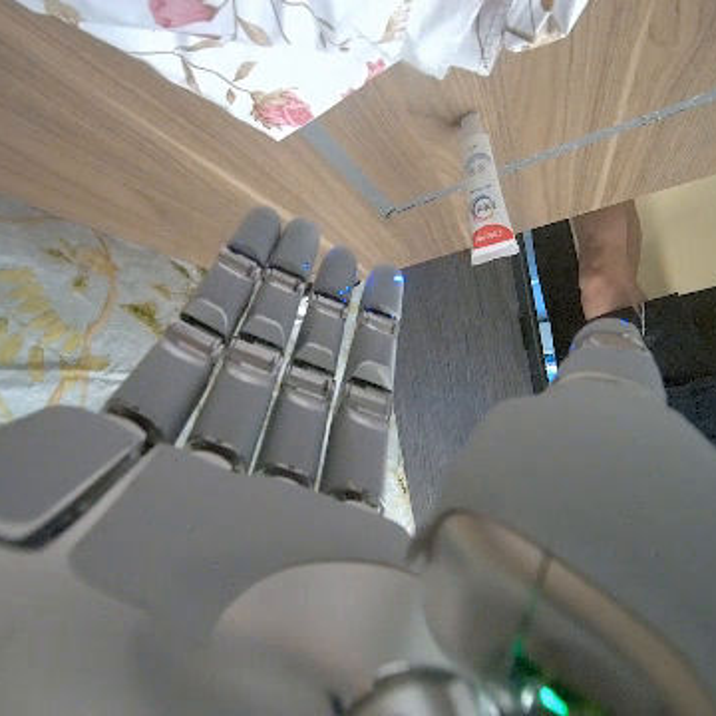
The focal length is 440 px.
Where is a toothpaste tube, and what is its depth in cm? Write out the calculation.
Pixel: (478, 199)
Edges: (479, 117), (494, 259)
Size in pixels = √((494 - 479)² + (259 - 117)²) = 143 px
Physical size ≈ 12.0 cm
Distance from the camera = focal length · physical size / size in pixels = 440 · 12.0 / 143 = 36.9 cm
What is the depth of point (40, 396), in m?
0.361
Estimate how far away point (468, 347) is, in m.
1.848
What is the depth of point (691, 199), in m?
1.535
